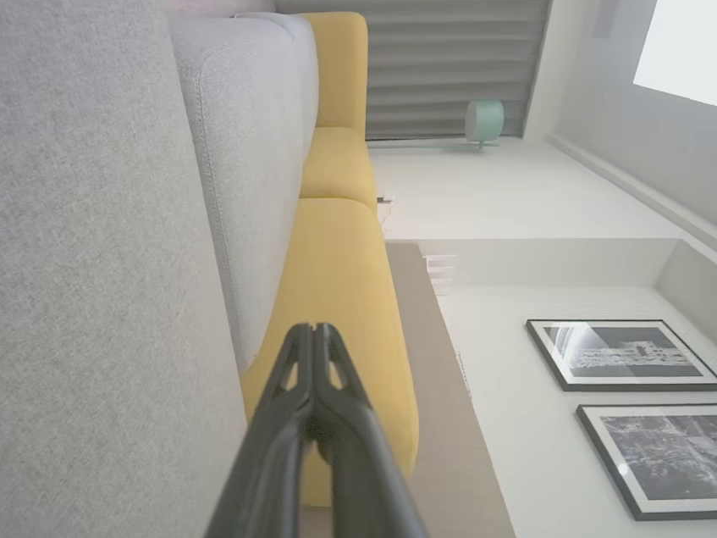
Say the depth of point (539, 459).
Approximately 4.5ft.

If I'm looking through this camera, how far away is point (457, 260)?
Approximately 7.1ft.

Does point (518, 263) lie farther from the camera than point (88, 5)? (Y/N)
Y.

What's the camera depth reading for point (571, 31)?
Approximately 11.3ft.

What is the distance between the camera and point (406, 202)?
Approximately 8.2ft.

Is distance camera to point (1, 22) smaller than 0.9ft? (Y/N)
Y.

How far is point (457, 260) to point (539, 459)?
Approximately 3.4ft.

